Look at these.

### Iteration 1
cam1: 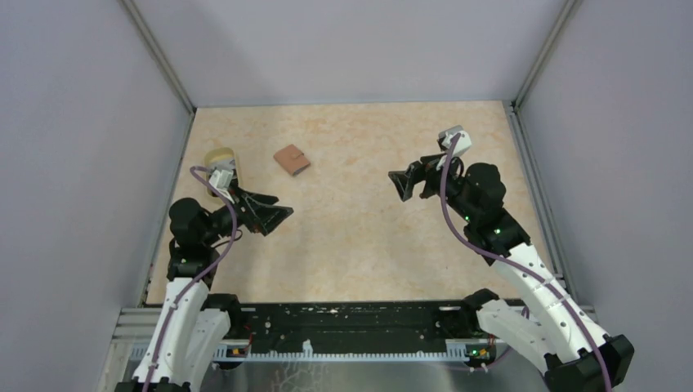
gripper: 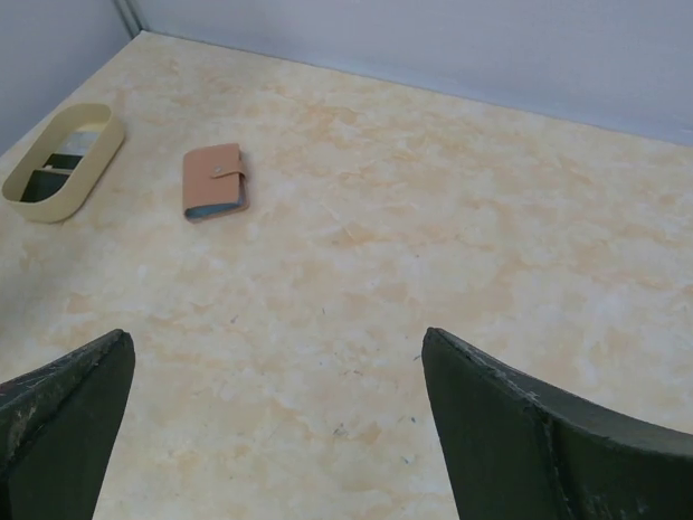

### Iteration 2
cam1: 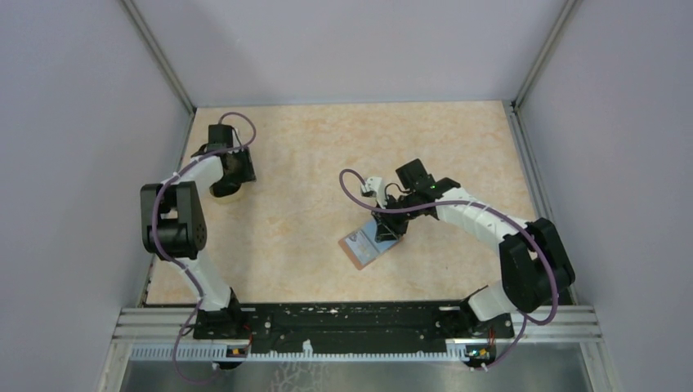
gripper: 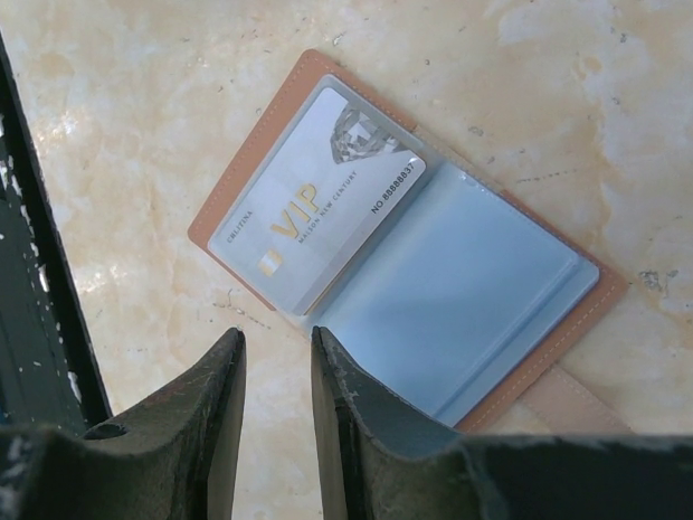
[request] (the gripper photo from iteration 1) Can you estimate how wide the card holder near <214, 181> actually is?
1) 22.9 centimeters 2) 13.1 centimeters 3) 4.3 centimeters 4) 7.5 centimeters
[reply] 4
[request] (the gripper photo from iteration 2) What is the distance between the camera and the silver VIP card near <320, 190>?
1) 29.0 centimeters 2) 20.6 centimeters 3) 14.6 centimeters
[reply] 2
